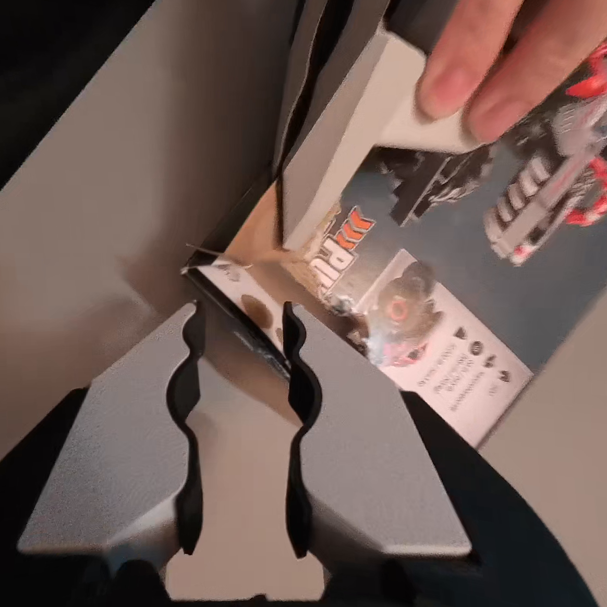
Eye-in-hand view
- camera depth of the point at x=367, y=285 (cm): 16.7
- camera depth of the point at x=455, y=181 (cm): 17.8
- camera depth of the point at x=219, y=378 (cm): 23.9
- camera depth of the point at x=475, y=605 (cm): 5.6
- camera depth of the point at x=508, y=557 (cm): 6.3
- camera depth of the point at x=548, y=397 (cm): 30.0
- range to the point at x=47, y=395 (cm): 21.1
